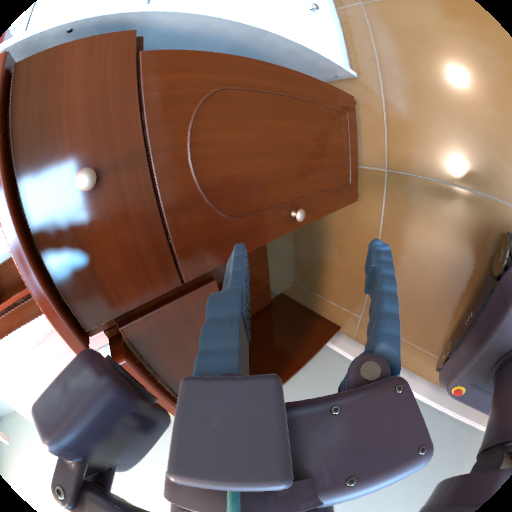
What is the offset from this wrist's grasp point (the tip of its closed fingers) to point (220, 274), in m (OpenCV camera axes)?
(-0.138, 0.074, 0.621)

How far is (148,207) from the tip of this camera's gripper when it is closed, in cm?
13.4

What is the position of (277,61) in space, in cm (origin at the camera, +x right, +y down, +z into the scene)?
(5.3, -47.9, 33.5)

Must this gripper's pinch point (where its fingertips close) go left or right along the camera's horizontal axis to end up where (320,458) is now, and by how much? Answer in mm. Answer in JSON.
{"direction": "right", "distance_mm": 29}

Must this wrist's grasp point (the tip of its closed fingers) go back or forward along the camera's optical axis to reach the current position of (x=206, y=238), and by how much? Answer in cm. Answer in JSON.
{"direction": "forward", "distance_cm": 7.6}

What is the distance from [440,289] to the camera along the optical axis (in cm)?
45.3

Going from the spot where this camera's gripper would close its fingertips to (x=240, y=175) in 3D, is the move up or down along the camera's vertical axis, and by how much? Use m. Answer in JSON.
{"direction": "up", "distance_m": 0.120}

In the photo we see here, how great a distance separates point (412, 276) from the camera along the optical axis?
1.743 ft

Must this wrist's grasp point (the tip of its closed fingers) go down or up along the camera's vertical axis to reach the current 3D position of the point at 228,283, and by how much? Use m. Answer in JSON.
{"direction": "down", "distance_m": 0.018}

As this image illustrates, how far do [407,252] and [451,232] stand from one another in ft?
0.548

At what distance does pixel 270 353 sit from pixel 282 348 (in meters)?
0.059

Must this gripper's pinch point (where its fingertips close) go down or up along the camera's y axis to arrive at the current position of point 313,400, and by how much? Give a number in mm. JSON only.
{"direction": "down", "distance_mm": 52}

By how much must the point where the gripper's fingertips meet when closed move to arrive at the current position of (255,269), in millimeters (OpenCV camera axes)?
(6, 61, 744)

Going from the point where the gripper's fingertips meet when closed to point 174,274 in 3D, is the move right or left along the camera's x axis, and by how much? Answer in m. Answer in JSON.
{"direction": "left", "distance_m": 0.104}

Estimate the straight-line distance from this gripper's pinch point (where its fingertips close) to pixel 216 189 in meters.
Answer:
0.120

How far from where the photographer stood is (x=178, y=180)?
8.91 inches

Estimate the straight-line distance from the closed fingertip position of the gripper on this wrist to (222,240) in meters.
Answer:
0.107

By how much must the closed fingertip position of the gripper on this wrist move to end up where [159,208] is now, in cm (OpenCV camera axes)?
(-11.7, -6.4, 3.5)

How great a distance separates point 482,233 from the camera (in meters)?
0.297

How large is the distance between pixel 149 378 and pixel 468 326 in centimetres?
73.3
